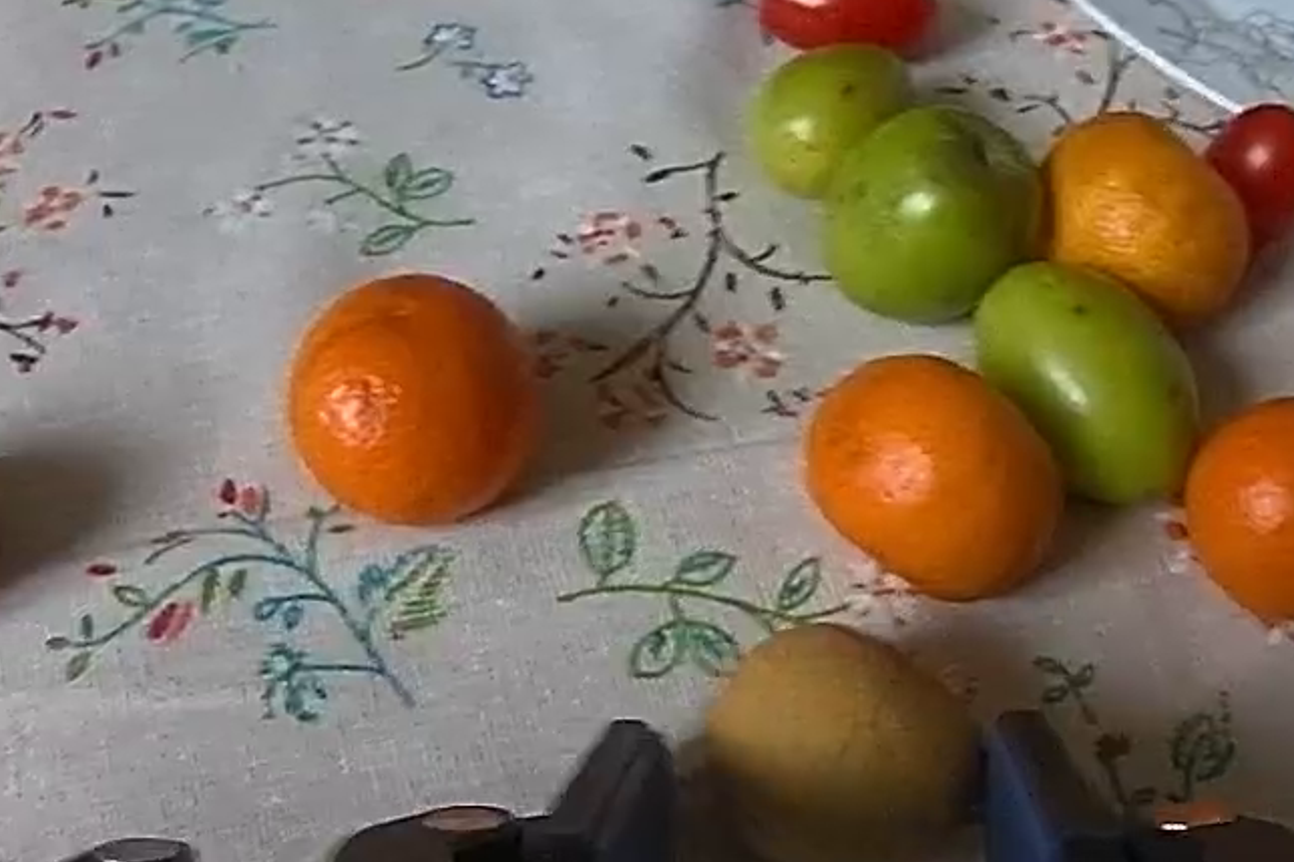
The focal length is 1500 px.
Query: From the camera's viewpoint, on which side of the kiwi is the lone orange at pixel (414, 398) located: right or left?
Result: Left.
Query: Which of the kiwi or the lone orange at pixel (414, 398) would a right-to-left scan of the image pass over second?
Result: The lone orange.
Query: Tearing strips off a print of this image starting at its bottom, which of the lone orange at pixel (414, 398) or the kiwi is torn away first?
Result: The kiwi.
